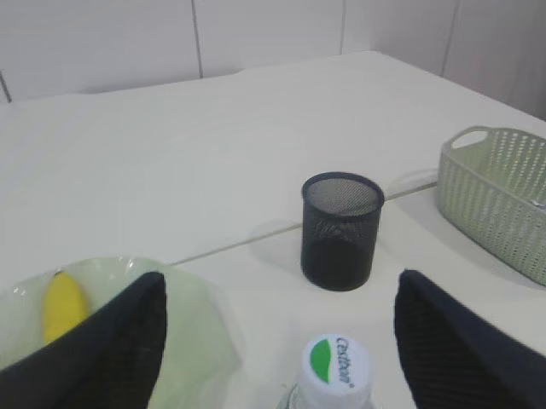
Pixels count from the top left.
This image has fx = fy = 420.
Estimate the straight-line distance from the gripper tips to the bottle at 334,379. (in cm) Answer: 8cm
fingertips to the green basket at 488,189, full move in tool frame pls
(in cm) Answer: 23cm to the right, 9cm down, 33cm forward
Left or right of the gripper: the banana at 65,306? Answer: left
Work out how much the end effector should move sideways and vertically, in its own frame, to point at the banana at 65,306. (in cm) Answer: 18cm to the left, 15cm down
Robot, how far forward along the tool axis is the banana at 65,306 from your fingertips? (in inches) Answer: 8in
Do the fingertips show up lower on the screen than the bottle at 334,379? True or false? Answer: false
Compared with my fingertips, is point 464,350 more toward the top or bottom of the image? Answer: bottom
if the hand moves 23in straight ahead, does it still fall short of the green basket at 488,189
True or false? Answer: false
